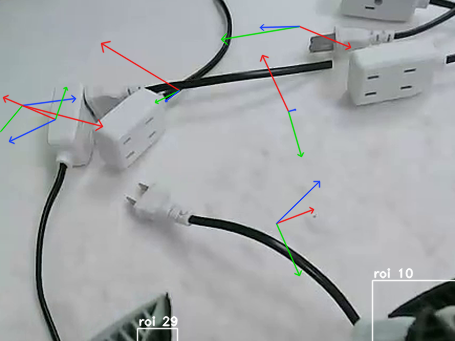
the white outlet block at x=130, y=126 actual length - 2 in
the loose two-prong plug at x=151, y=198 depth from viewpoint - 11 in
